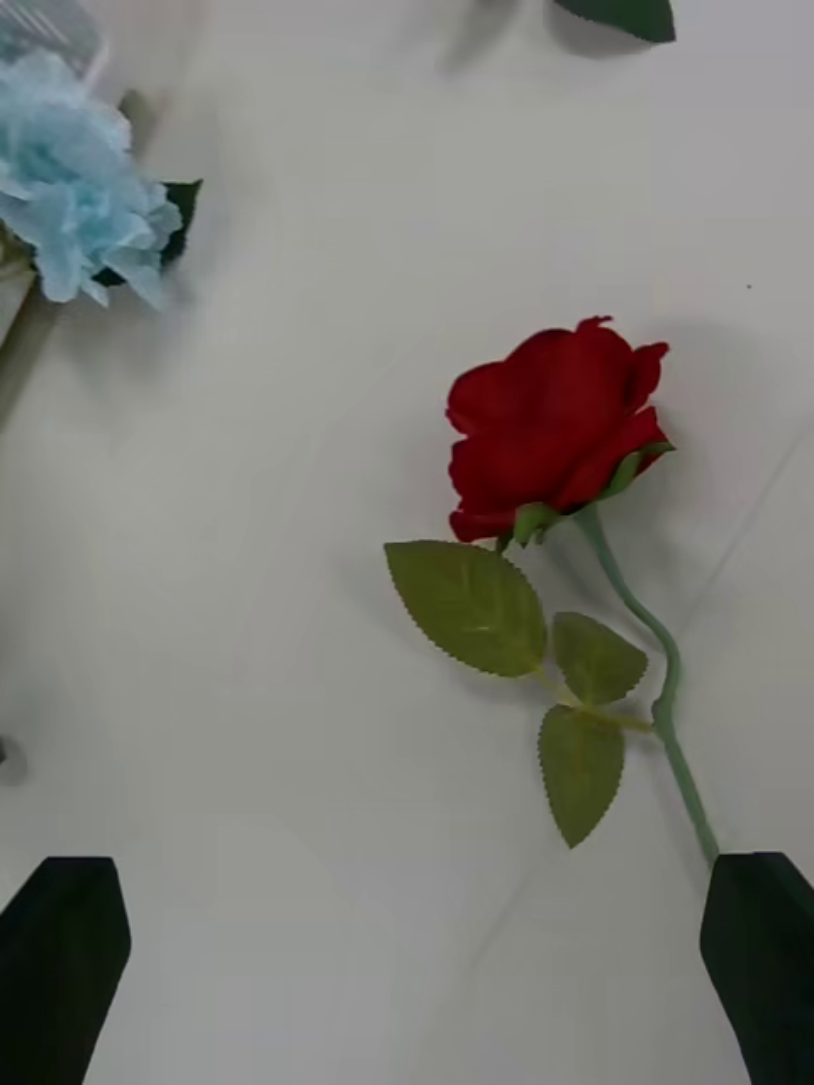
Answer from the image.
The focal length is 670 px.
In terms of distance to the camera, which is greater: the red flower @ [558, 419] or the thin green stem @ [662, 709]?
It's the thin green stem.
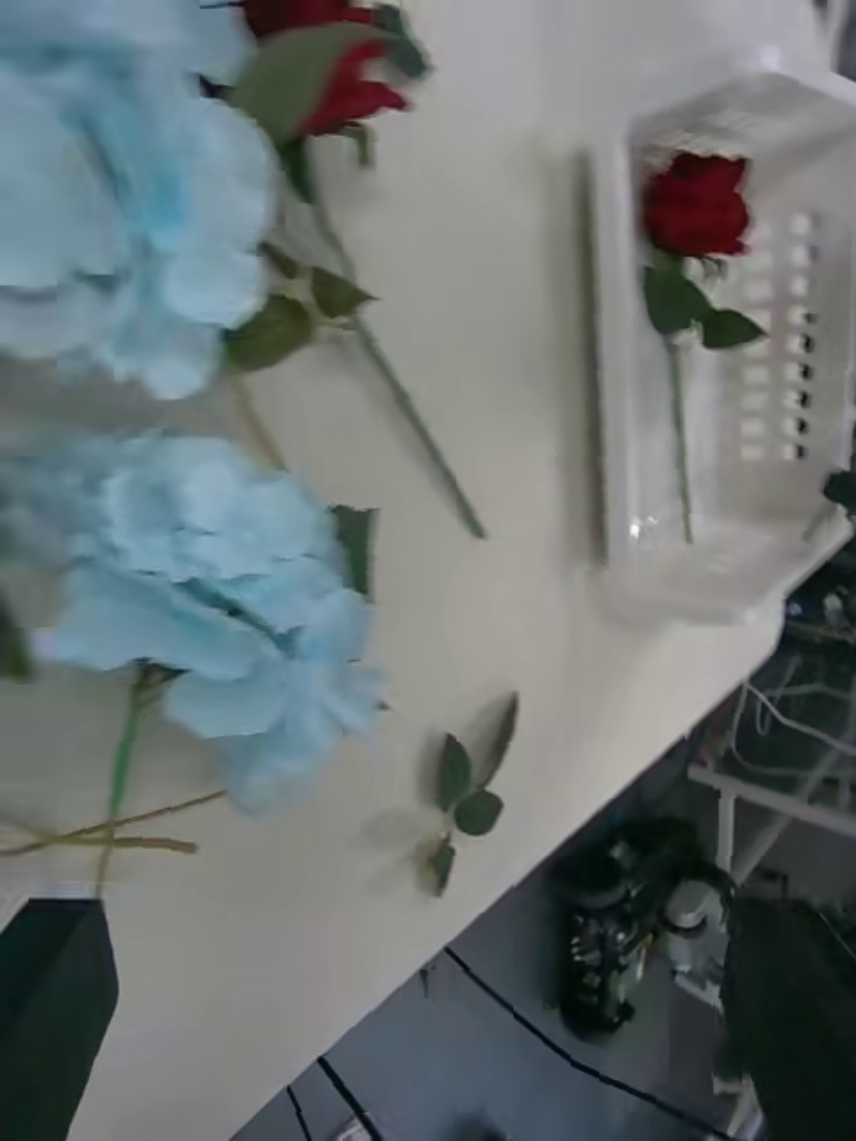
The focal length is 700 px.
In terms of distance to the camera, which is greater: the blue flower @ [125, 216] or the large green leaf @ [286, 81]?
It's the large green leaf.
